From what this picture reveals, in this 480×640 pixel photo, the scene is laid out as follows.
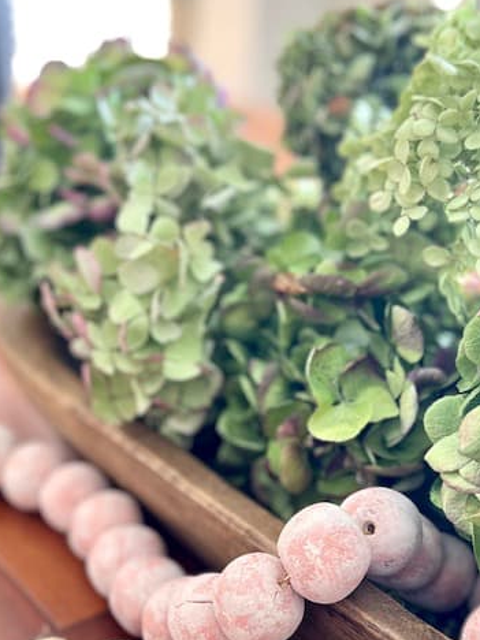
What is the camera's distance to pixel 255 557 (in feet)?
1.29

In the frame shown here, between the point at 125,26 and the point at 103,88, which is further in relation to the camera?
the point at 125,26

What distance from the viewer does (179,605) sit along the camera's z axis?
42 cm

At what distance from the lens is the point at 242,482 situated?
525 mm

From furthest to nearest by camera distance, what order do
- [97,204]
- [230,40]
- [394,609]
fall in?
[230,40] > [97,204] > [394,609]

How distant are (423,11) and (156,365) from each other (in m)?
0.31

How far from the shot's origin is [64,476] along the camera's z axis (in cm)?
57

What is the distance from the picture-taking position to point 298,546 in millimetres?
379

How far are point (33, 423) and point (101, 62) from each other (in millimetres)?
251

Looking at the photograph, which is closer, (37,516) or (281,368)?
(281,368)

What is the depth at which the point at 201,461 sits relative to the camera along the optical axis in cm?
53

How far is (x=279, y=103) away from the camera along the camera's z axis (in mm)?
709

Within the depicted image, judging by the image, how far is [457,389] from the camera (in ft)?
1.46

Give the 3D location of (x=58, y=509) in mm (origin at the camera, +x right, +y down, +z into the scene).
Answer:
(-105, 109, 569)

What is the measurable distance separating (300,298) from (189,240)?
71 mm

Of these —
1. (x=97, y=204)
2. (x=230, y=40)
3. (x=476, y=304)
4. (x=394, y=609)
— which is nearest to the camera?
(x=394, y=609)

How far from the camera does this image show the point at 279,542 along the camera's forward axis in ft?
1.29

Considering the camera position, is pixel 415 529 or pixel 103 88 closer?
pixel 415 529

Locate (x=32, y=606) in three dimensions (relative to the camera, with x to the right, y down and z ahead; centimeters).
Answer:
(-11, 15, 52)

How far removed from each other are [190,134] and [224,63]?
1849 mm

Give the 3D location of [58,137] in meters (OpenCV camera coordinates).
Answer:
(-0.11, -0.11, 0.62)

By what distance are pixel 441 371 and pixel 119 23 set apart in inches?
92.9

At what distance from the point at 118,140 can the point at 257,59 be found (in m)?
1.78
